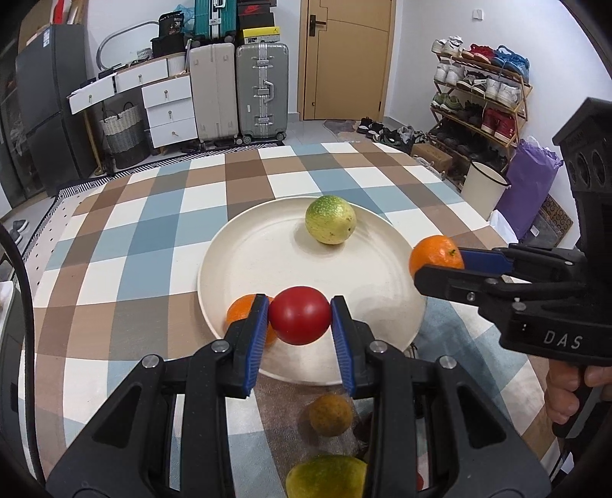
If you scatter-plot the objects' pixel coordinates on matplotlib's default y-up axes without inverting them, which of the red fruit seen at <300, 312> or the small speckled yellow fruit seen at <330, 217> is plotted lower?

the small speckled yellow fruit

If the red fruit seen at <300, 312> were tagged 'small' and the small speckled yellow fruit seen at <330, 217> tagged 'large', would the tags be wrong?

no

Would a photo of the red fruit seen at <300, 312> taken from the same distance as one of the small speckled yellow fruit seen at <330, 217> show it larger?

no

